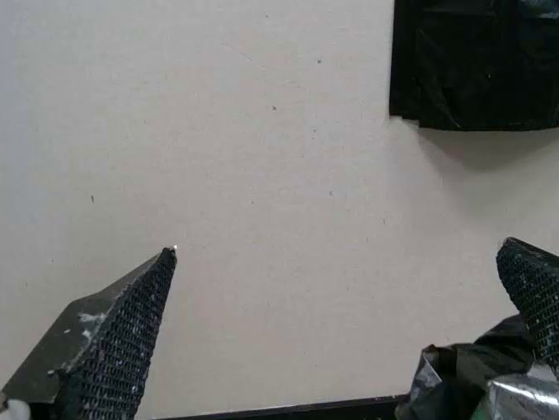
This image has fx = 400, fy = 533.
Taking depth into account, the point at 424,81 and the point at 130,21 are 368 millimeters apart.
Of the point at 424,81 and the point at 269,267, the more distant from the viewpoint is the point at 269,267.
The depth at the point at 130,21 is 509 millimeters.
The image puts the point at 550,96 at a depth of 461 millimeters.
By my estimate, the point at 129,166 is 558 millimeters from the camera.
The depth of the point at 125,139 is 548 millimeters.
The image puts the point at 76,105 at a depth of 538 millimeters.
The distance of the point at 76,105 from the point at 125,139 is about 68 millimeters.
